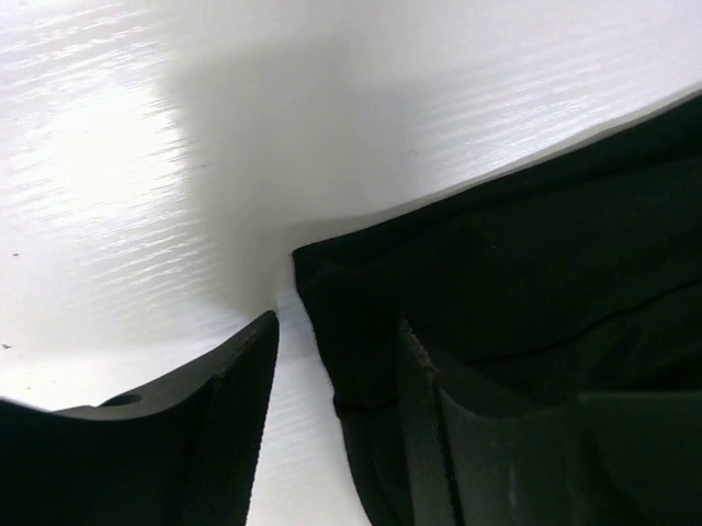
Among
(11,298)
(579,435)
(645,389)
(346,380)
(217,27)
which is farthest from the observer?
(645,389)

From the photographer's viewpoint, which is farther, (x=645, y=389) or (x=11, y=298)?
(x=645, y=389)

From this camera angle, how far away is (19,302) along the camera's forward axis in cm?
13.3

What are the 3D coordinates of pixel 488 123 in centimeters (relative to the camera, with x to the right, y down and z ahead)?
(4.2, -4.4, 13.2)

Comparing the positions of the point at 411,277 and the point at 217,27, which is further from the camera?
the point at 411,277

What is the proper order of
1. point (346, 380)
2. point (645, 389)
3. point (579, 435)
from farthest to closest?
point (645, 389) → point (346, 380) → point (579, 435)

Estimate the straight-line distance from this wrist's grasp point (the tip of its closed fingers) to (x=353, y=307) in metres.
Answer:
0.008

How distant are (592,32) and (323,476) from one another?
0.198 metres

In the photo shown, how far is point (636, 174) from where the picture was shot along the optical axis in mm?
147

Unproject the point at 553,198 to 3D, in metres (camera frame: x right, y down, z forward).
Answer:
(0.069, -0.023, 0.146)

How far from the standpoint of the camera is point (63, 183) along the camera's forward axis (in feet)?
0.389

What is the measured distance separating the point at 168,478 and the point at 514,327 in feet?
0.456

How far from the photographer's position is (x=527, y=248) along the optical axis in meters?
0.153

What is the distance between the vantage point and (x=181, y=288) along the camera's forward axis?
14.0cm

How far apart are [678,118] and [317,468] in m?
0.193

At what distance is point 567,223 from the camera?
15.1 cm

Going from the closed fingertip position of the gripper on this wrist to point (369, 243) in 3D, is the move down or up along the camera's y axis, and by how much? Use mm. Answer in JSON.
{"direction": "up", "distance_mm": 24}

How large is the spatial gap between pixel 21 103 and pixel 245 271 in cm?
7.3

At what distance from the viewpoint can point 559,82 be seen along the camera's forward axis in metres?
0.129

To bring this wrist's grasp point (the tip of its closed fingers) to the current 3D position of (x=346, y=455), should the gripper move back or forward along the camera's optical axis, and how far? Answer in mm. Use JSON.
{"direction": "forward", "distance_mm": 42}

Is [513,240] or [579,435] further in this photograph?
[513,240]

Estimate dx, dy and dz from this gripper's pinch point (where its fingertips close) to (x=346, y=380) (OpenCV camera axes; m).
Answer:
(0.004, 0.027, 0.017)

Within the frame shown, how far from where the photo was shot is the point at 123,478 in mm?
56

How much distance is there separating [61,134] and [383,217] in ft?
0.307

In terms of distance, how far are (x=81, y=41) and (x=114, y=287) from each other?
7.0cm

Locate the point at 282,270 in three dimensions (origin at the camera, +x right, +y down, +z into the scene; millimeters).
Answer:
(-23, 1, 144)

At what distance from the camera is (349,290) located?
0.147m
